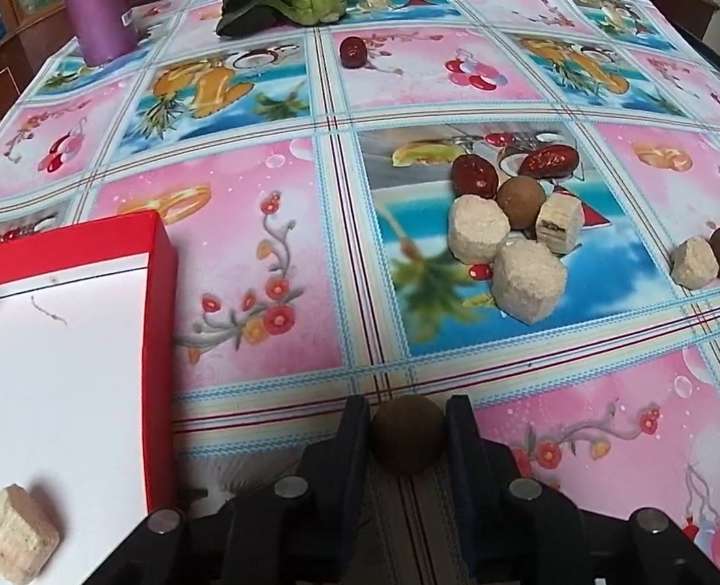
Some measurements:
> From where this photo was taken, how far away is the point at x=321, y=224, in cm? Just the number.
17.3
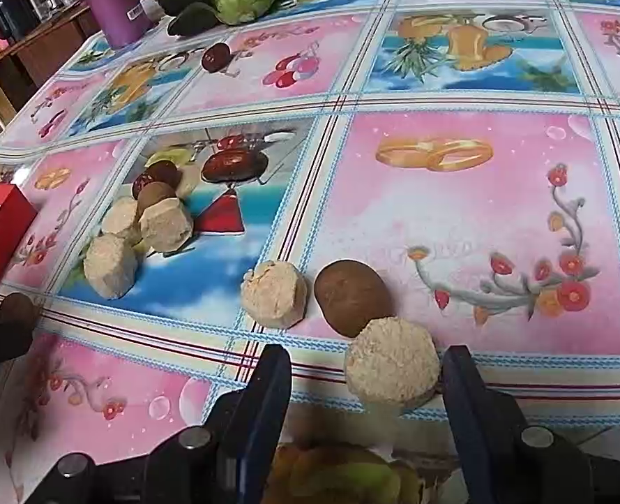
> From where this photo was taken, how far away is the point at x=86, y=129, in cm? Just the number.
33.4
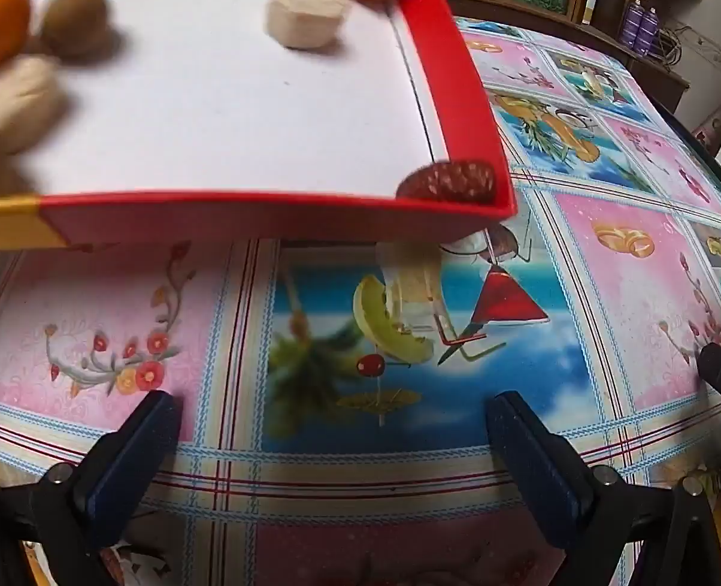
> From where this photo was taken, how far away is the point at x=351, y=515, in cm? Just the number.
9.3
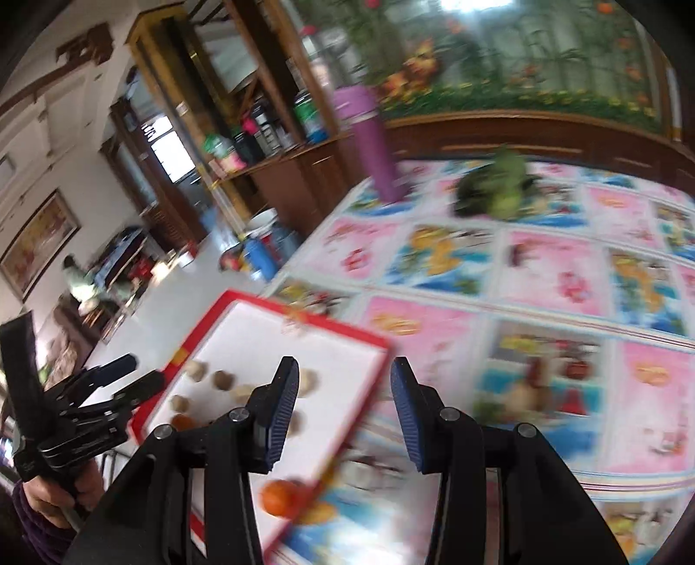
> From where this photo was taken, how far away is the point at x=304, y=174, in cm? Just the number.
135.5
